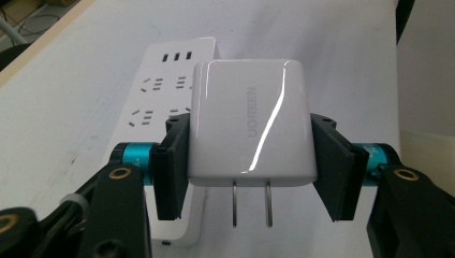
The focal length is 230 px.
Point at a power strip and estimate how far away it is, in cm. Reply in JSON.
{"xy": [158, 99], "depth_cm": 22.9}
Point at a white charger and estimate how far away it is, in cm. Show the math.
Pixel: (251, 147)
Endpoints: (190, 142), (312, 142)
Apparent size = 312 − 190 = 122 px
Actual size ≈ 4.1 cm
Depth = focal length × actual size ÷ apparent size = 230 × 4.1 ÷ 122 = 7.7 cm
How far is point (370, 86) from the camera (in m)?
0.229
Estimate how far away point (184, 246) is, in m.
0.178
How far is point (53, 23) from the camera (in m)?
1.885
